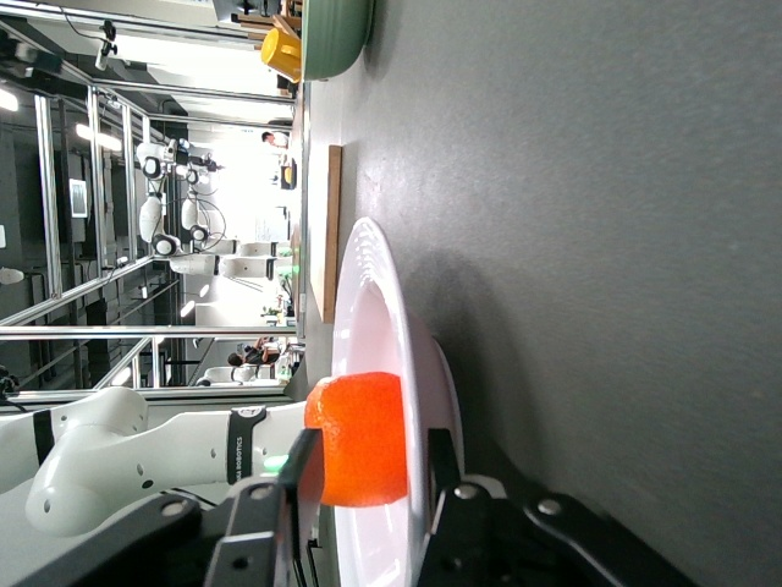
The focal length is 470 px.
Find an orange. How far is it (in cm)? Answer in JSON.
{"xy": [357, 409], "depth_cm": 19.3}
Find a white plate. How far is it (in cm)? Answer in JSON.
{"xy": [379, 336], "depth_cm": 27.4}
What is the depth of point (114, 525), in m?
0.105
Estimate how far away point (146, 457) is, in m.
0.659
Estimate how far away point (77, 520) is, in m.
0.598
